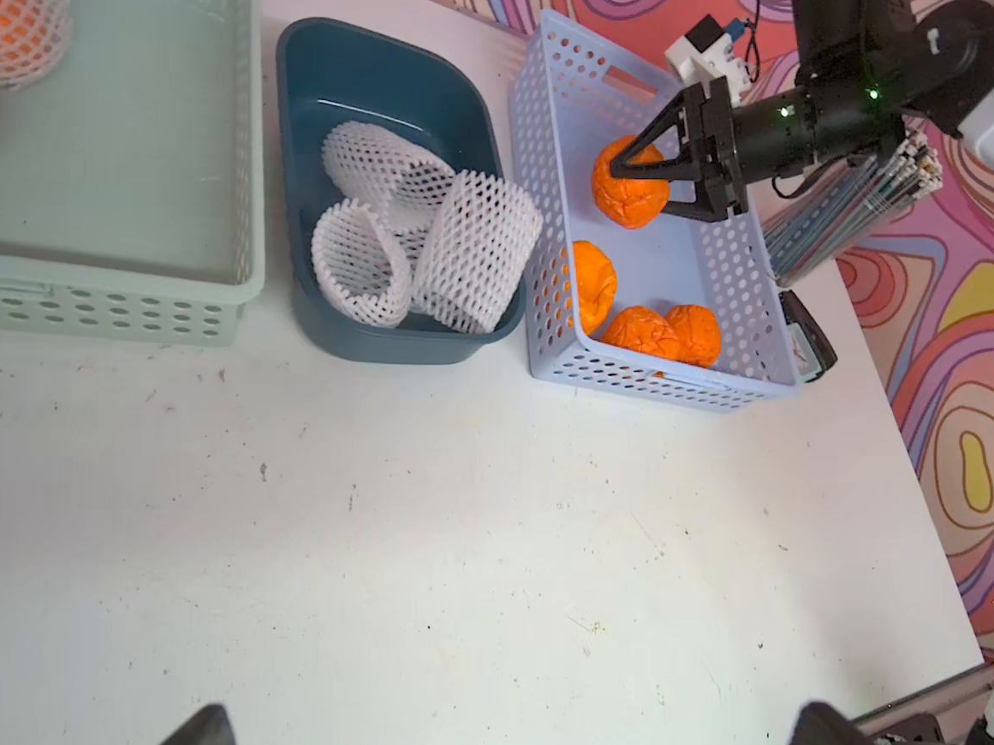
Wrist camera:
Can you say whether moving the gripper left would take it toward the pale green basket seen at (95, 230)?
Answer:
Yes
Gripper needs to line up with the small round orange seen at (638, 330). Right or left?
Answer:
Right
